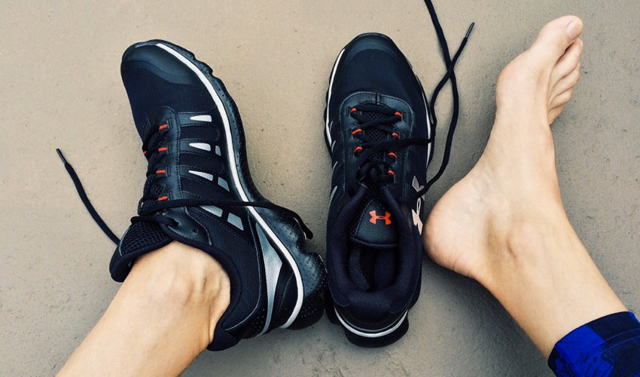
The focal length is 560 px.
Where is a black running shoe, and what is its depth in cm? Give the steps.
Location: (374, 189)
Endpoints: (374, 345), (376, 35)
Apparent size = sqrt((376 - 374)**2 + (345 - 35)**2) = 310 px
Physical size ~ 27.5 cm
Depth = focal length * physical size / apparent size = 560 * 27.5 / 310 = 49.7 cm
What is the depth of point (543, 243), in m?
0.458
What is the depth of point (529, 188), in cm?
48.6
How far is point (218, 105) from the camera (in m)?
0.530
